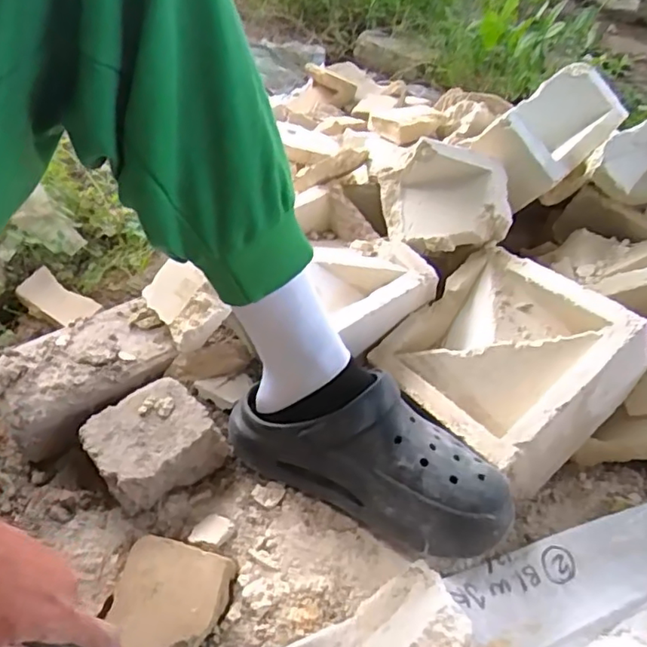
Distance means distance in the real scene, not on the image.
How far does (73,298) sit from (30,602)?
1.330ft

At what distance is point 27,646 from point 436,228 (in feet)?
1.72

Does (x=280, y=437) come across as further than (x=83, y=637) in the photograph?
Yes

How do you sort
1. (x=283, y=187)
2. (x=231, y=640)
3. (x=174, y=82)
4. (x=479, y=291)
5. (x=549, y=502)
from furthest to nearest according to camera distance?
(x=479, y=291) > (x=549, y=502) > (x=231, y=640) > (x=283, y=187) > (x=174, y=82)

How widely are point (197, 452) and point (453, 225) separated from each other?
36.2 centimetres

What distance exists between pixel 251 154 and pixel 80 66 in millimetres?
117

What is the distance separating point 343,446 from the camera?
50.9cm

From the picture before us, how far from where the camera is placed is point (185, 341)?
613mm

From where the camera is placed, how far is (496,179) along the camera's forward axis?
26.26 inches

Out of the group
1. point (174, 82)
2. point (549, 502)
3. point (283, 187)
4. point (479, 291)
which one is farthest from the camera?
point (479, 291)

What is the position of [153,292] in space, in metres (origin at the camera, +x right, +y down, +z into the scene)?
(-0.184, -0.033, 0.637)

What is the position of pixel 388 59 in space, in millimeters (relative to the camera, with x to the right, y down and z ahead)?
(139, -562, 1255)

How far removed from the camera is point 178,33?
13.92 inches

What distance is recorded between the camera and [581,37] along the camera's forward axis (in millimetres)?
1112

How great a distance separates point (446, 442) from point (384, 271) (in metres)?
0.21

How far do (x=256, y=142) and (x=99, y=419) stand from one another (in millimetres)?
317

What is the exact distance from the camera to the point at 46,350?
607 millimetres

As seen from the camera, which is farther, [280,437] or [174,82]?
[280,437]

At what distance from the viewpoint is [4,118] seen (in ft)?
1.17

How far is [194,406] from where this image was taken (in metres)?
0.57

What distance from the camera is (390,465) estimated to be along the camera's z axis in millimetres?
496

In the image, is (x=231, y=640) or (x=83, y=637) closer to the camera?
(x=83, y=637)

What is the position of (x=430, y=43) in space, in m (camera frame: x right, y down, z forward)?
(0.239, -0.626, 1.317)
